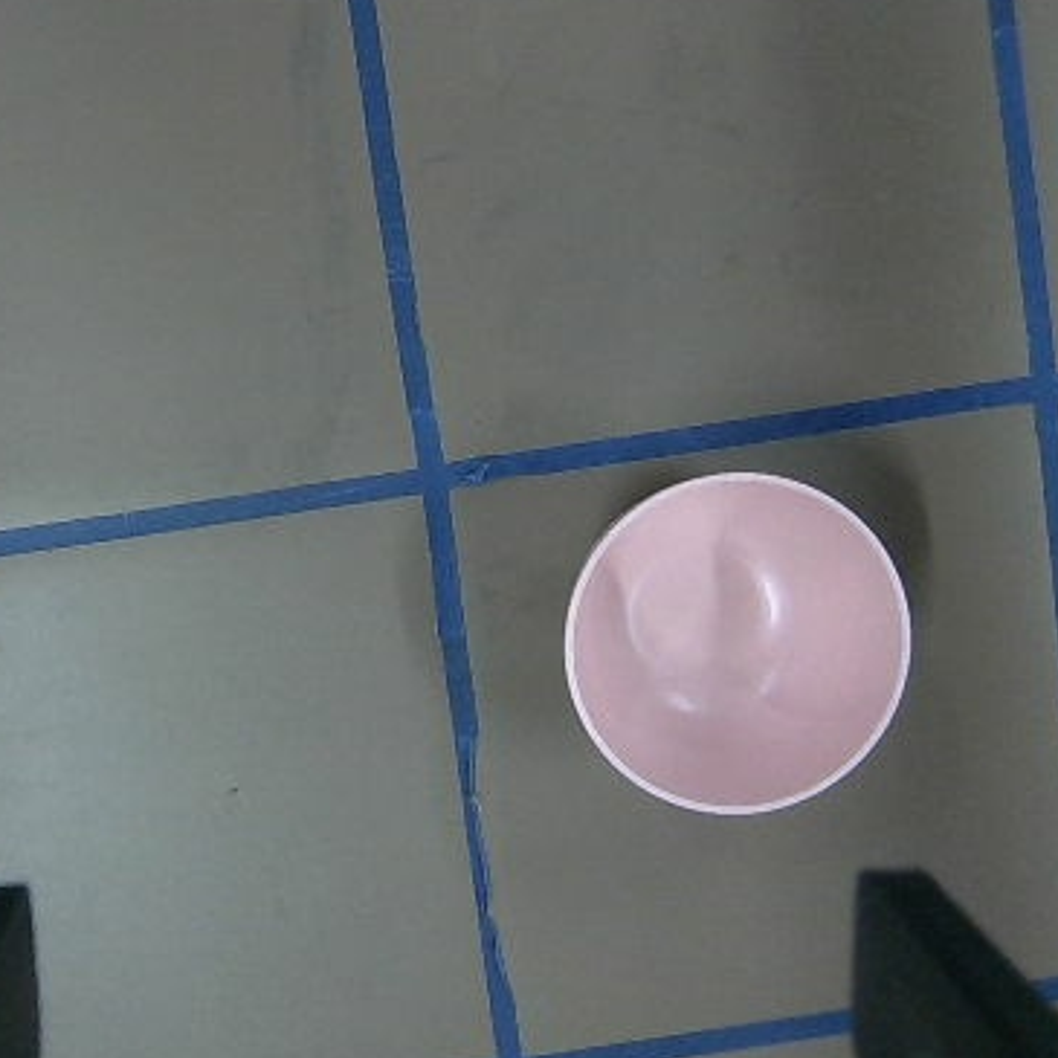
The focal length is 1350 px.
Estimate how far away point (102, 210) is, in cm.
50.2
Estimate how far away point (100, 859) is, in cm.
51.9
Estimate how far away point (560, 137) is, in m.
0.501
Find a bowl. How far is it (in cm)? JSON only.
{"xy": [740, 610], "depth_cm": 51.4}
